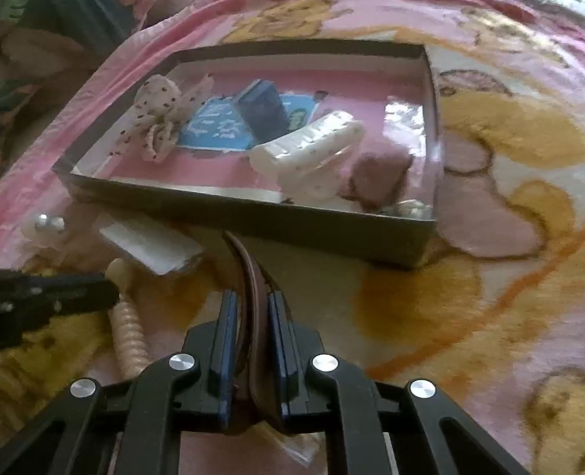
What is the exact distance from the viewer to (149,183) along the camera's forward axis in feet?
0.792

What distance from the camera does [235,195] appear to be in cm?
21.7

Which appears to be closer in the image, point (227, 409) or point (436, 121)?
point (227, 409)

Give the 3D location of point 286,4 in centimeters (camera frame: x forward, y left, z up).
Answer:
(48.3, -0.3, 43.2)

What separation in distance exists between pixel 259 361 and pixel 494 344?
0.123 m

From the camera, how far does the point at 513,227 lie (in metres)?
0.173

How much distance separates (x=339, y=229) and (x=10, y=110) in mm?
563

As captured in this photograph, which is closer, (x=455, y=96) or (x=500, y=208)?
(x=500, y=208)

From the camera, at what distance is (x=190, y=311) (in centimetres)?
16.9

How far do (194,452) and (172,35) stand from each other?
62.1 centimetres

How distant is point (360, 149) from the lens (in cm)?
17.9

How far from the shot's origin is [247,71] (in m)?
0.331

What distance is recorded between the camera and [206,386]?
7.1 centimetres

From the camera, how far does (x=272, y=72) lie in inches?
12.54

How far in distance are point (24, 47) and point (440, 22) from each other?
744 millimetres

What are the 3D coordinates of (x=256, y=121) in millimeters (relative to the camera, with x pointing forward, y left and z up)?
(221, 25, 84)

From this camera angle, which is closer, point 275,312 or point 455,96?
point 275,312
